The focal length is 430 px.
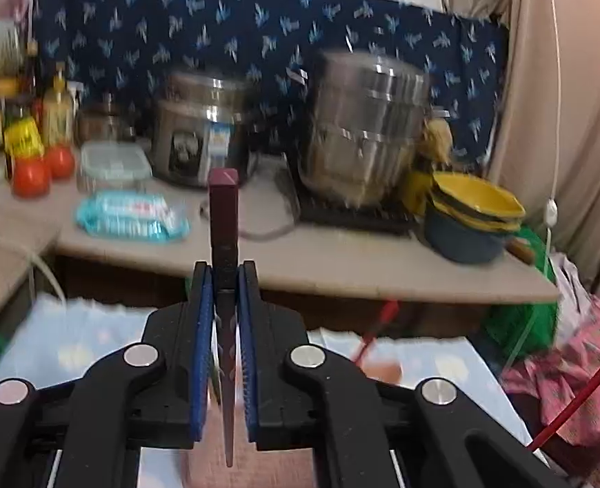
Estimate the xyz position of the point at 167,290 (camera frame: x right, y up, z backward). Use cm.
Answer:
(-25.7, -9.8, -80.8)

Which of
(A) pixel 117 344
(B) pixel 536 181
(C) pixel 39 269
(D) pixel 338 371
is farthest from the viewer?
(B) pixel 536 181

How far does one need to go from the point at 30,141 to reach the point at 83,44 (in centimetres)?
38.7

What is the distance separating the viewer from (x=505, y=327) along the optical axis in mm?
1020

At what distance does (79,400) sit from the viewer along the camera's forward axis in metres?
0.062

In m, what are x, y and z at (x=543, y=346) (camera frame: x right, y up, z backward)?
(0.655, -0.300, -0.983)

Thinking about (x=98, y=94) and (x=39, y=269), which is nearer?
(x=39, y=269)

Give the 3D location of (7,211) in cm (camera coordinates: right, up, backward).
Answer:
(-50.4, 3.7, -61.3)

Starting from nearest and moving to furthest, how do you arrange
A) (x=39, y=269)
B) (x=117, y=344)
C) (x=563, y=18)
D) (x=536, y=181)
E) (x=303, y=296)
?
(x=117, y=344)
(x=39, y=269)
(x=303, y=296)
(x=563, y=18)
(x=536, y=181)

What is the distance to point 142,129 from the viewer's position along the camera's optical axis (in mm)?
1097

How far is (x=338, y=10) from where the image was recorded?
3.382 feet

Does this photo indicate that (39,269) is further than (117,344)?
Yes

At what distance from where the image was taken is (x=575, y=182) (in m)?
1.206

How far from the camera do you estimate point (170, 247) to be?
0.717 m

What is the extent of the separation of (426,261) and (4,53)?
1.183 metres

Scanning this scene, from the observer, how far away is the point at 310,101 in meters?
0.896

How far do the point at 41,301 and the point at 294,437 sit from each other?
58.2cm

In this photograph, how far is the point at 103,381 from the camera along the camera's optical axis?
0.223ft

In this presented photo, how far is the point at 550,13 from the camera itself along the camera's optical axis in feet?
3.130

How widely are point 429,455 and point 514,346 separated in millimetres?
1107

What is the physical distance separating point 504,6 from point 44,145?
1.387 metres

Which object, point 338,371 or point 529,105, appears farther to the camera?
point 529,105
